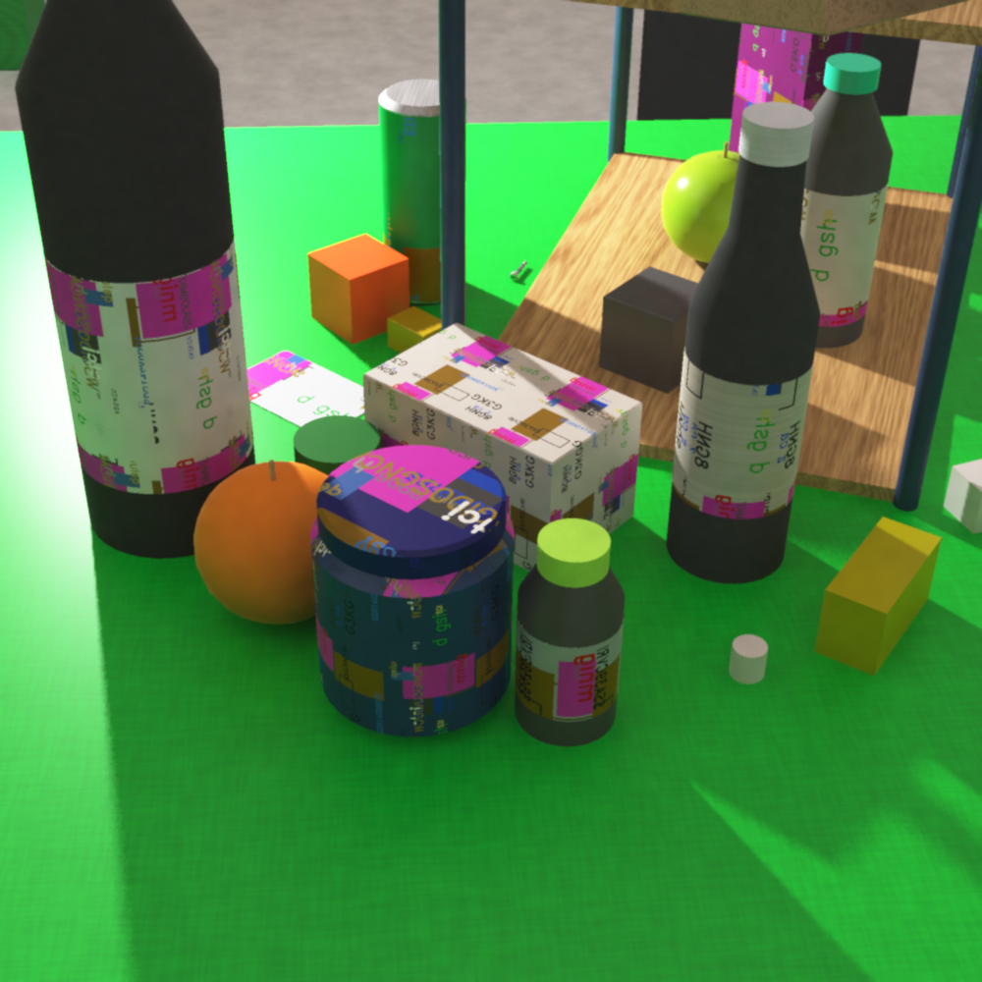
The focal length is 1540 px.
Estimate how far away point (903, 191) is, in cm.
112.7
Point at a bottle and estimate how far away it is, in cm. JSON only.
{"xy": [845, 195], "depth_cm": 88.2}
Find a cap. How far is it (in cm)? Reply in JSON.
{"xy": [748, 659], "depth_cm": 69.7}
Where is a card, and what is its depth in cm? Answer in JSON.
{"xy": [302, 390], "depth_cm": 90.8}
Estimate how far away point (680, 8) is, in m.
0.46
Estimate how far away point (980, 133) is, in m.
0.69
